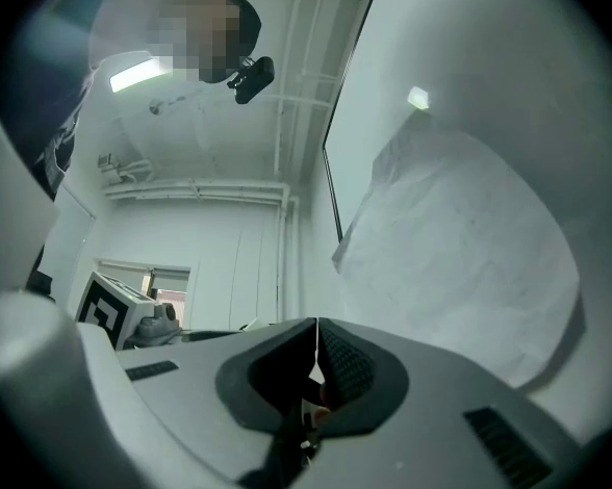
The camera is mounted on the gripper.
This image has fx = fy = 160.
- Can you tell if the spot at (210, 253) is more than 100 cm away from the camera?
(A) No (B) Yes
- (B) Yes
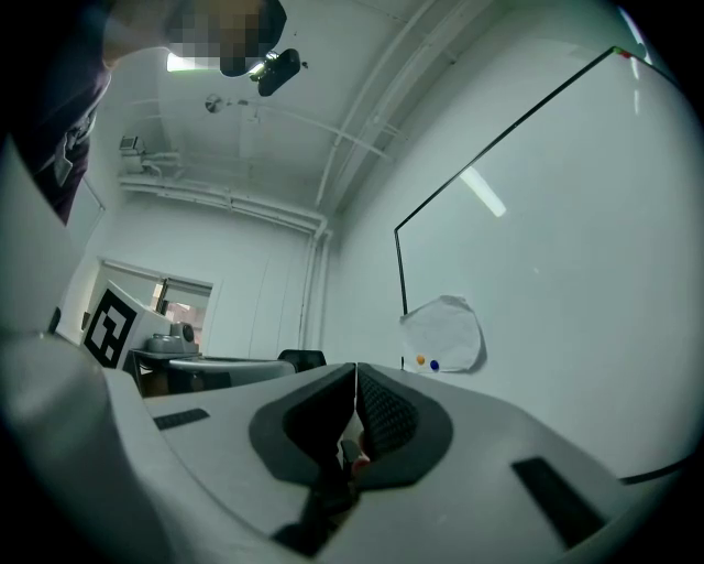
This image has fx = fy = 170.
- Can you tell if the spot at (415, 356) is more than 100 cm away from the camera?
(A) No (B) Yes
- (A) No
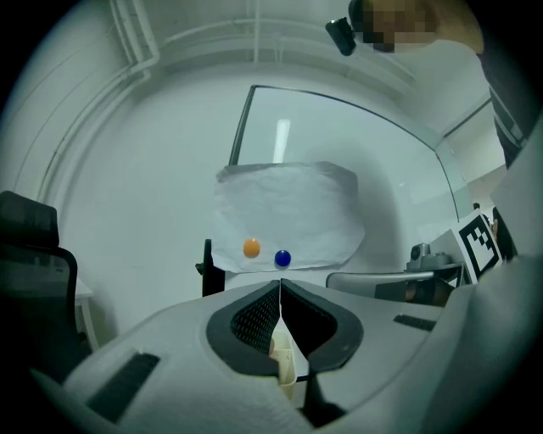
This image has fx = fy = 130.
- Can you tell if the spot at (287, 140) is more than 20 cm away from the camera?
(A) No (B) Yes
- (B) Yes
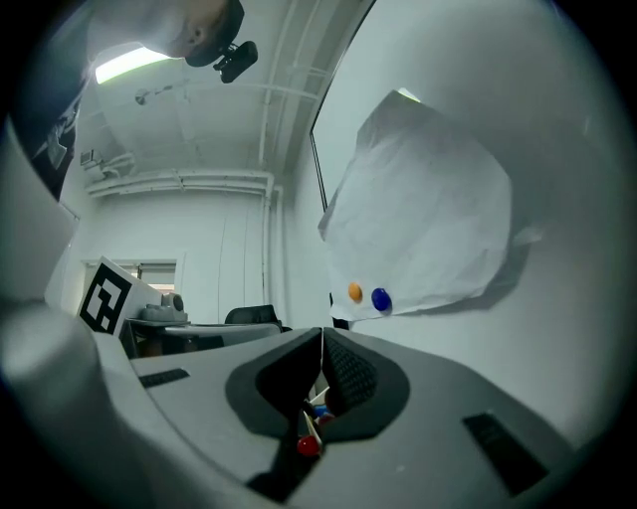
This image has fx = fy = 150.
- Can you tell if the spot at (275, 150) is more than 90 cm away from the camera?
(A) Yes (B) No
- (A) Yes
